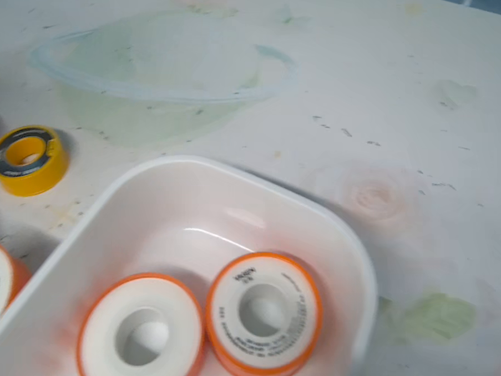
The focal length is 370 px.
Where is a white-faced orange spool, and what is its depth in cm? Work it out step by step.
Pixel: (265, 305)
Edge pixels: (205, 318), (322, 318)
Size in the image = 322 - 205 = 117 px
Physical size: about 7.0 cm
Depth = focal length * physical size / size in the image = 370 * 7.0 / 117 = 22.1 cm
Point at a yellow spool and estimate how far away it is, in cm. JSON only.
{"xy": [29, 157], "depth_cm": 32.0}
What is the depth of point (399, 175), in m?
0.318
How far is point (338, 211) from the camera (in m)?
0.299
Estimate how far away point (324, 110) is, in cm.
35.8
